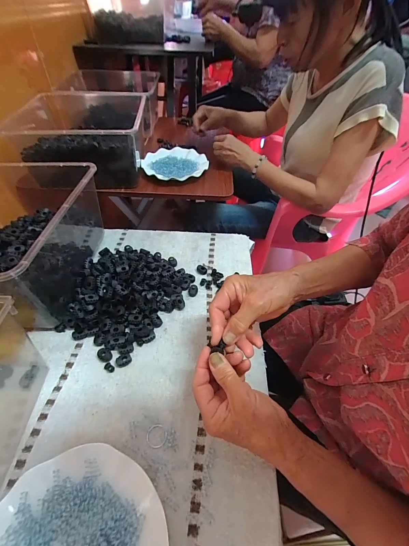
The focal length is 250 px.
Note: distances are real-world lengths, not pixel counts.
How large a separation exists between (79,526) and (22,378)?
19.3 cm

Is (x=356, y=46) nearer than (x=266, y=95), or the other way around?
(x=356, y=46)

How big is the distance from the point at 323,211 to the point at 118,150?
0.524 meters

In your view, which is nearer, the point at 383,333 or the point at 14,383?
the point at 383,333

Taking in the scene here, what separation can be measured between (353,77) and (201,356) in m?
0.665

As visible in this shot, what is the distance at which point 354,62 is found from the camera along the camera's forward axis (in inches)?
21.81

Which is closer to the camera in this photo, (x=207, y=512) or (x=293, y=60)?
(x=207, y=512)

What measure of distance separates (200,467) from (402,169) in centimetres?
88.7

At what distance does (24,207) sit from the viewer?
687 millimetres

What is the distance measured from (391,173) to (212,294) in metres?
0.705

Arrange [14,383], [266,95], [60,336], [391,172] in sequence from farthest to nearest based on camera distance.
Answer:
[266,95] → [391,172] → [60,336] → [14,383]

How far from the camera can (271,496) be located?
282 millimetres

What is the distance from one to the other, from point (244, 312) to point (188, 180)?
47.6 cm

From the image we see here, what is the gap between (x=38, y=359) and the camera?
377 mm

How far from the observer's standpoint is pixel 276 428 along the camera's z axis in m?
0.260

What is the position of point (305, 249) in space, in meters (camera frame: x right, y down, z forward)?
(0.344, -0.080, 0.870)

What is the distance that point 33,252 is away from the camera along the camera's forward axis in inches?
12.32

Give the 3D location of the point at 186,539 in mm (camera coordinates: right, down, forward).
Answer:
(-18, 269, 257)

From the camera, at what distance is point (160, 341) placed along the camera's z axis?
1.326ft

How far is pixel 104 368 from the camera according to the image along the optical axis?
369 millimetres

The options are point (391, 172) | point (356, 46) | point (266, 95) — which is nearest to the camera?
point (356, 46)

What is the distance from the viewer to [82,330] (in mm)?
403

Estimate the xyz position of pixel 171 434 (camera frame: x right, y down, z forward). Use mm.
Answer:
(-41, 199, 314)
